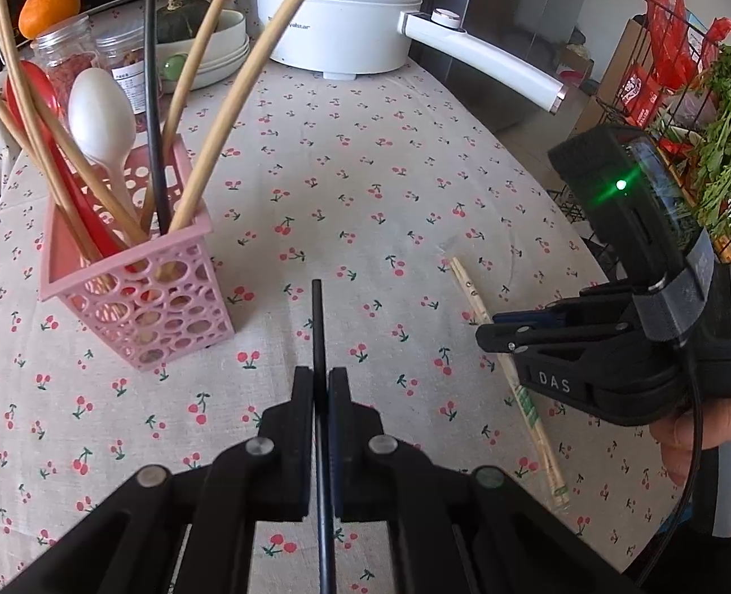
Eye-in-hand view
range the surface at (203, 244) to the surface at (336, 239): 0.135 m.
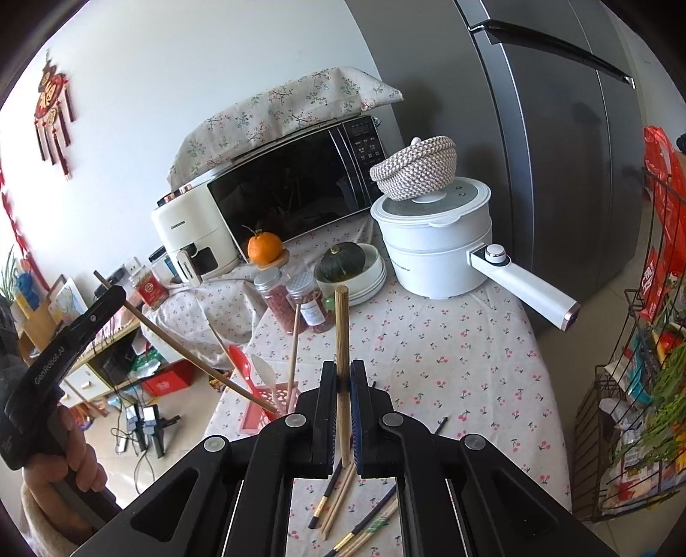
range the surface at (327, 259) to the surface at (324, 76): 0.447 m.
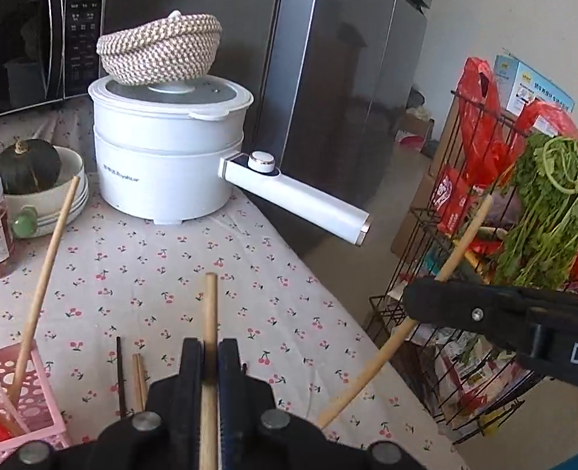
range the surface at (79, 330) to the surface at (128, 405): 0.103 m.
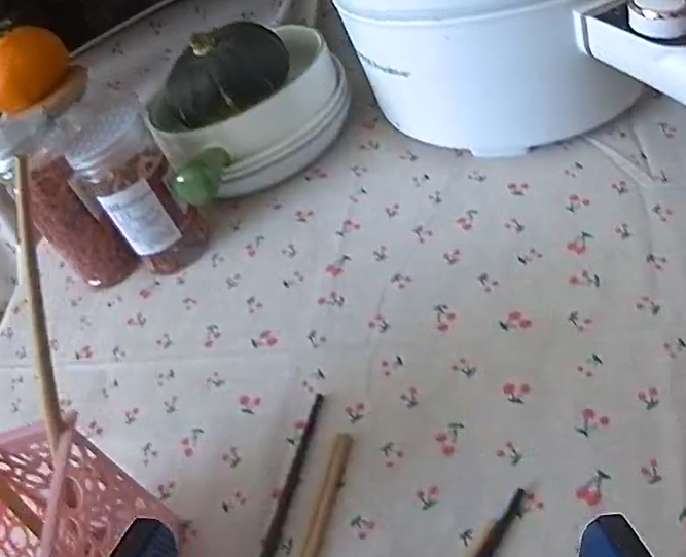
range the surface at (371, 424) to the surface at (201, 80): 0.287 m.
